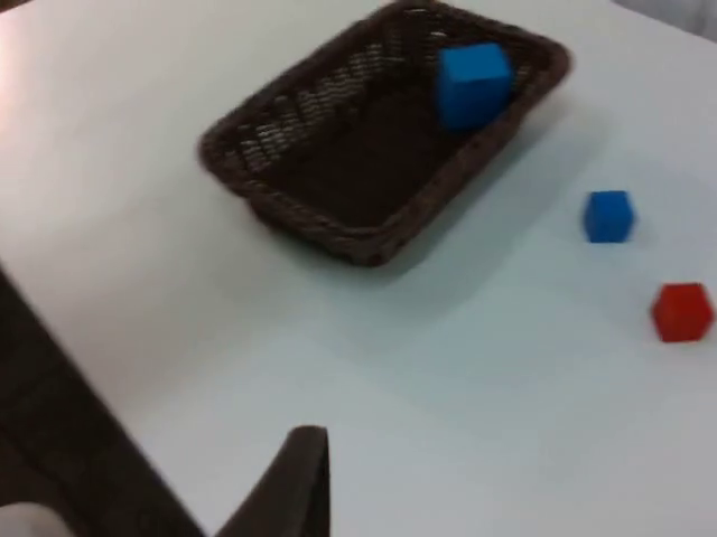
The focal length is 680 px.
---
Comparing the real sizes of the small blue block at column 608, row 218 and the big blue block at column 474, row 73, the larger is the big blue block.
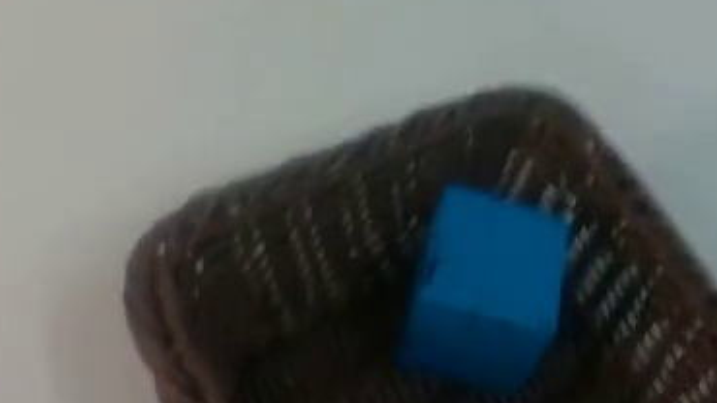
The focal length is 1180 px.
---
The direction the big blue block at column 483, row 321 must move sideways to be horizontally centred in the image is left.
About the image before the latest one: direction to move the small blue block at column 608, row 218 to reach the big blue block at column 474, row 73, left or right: left
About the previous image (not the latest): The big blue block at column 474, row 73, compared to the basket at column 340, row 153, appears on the right side in the image.
